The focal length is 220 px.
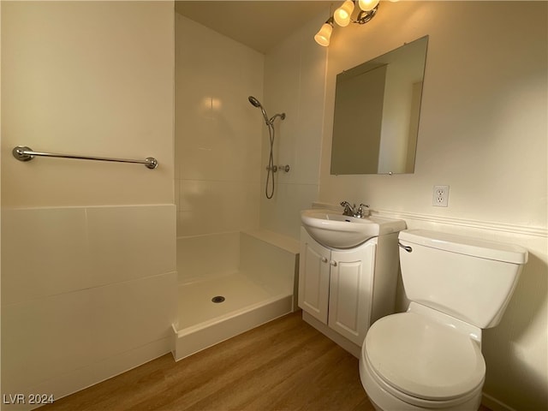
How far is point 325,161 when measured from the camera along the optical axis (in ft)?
5.86

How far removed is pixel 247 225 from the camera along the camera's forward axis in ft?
7.93

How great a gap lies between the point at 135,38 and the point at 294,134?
1.29 meters

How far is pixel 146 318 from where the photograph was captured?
122 centimetres

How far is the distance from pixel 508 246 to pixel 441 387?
2.07 feet

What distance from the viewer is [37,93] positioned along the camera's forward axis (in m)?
0.90

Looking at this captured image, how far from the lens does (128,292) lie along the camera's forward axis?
1.15 m

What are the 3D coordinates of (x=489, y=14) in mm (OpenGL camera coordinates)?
(983, 869, -1005)

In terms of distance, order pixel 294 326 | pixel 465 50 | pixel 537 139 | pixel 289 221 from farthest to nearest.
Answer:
pixel 289 221, pixel 294 326, pixel 465 50, pixel 537 139

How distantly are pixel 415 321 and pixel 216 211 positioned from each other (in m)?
1.76

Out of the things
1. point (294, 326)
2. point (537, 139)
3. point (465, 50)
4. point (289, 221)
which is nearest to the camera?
point (537, 139)

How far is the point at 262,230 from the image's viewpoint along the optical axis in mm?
2391

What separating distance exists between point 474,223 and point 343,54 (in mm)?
1405

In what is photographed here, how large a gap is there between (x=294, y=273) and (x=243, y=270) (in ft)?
2.53

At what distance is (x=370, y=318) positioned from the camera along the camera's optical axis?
46.4 inches

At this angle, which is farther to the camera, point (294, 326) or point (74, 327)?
point (294, 326)

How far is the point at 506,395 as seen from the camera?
3.27 feet

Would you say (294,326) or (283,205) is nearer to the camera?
(294,326)

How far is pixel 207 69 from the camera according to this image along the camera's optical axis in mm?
1991

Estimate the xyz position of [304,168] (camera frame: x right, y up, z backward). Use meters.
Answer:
(0.27, 0.33, -1.95)

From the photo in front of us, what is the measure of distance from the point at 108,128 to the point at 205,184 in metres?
1.06

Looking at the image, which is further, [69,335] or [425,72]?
[425,72]

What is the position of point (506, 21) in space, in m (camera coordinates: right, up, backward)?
(1.01, 0.80, -0.96)
